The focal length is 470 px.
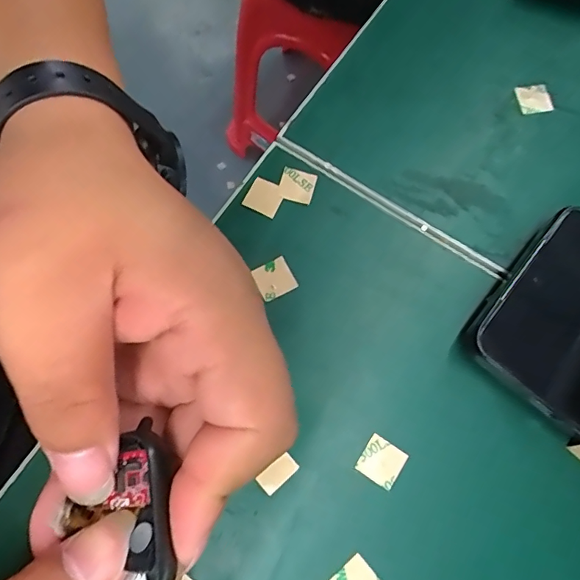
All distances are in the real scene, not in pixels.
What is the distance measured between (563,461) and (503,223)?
99 mm

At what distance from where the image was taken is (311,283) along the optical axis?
197mm

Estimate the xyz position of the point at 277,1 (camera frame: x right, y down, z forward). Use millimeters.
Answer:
(-17, -388, 630)

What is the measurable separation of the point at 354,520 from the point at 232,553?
0.046 metres

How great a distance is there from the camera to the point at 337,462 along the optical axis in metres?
0.180

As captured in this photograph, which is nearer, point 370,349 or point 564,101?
point 370,349

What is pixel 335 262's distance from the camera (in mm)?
198

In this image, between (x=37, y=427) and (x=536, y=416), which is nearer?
(x=37, y=427)

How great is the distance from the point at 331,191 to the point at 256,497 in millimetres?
130

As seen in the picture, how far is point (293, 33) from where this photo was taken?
0.648 m

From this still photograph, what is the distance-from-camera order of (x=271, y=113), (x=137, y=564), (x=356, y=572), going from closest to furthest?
1. (x=137, y=564)
2. (x=356, y=572)
3. (x=271, y=113)

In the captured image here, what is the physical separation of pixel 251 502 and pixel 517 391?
0.356 ft

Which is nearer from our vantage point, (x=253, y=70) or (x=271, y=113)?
(x=253, y=70)

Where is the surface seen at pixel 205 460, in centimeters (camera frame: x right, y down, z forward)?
(-2.2, 4.3, 12.0)

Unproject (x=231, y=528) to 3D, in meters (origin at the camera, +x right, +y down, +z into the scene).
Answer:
(-0.022, 0.087, 0.173)

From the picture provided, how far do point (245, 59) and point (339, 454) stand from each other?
76.6 centimetres

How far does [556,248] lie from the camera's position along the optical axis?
0.188 metres

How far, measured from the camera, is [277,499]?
0.573 feet

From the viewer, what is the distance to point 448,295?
19.5 cm

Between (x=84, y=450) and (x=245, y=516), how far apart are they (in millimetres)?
73

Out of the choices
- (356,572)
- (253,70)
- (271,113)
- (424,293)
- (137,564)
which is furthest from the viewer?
(271,113)

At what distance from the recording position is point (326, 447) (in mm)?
182

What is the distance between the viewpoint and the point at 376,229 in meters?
0.201
